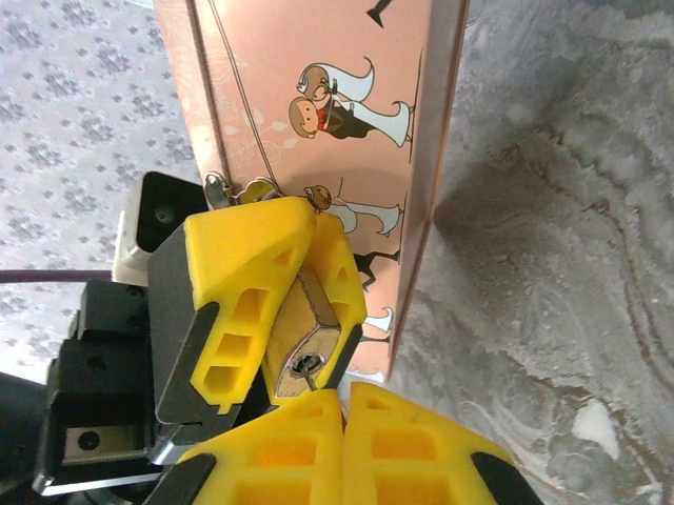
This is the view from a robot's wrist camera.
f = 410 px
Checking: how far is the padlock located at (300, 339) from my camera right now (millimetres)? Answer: 104 mm
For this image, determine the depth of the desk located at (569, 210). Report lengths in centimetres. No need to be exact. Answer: 19 cm
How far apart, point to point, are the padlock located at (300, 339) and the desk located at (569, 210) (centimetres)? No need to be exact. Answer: 15 cm
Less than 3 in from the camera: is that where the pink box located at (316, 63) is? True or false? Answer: false
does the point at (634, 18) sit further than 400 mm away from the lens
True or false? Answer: false
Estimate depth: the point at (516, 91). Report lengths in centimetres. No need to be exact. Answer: 26 cm
